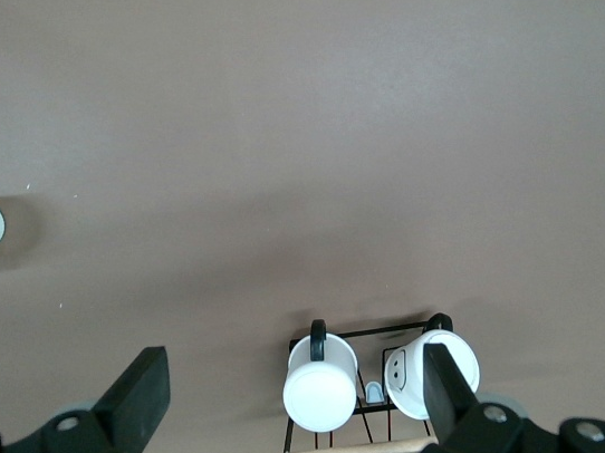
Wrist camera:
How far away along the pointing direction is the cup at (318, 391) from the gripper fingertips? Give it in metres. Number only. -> 0.314
